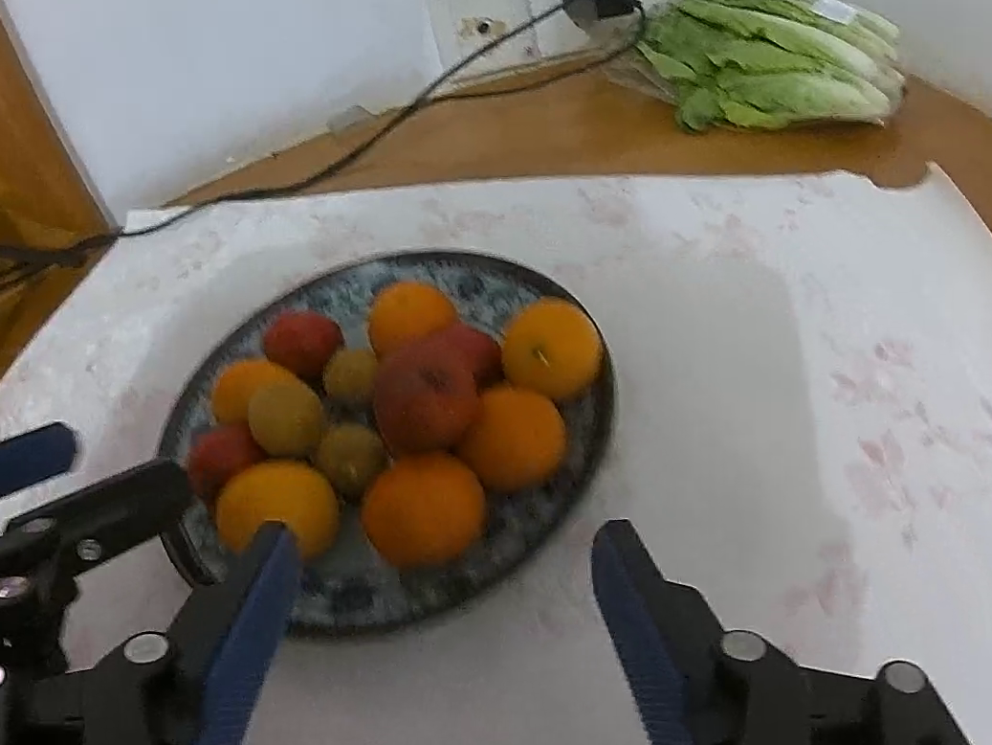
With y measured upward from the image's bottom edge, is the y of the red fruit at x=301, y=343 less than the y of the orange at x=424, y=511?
No
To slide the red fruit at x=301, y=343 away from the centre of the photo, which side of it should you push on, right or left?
Right
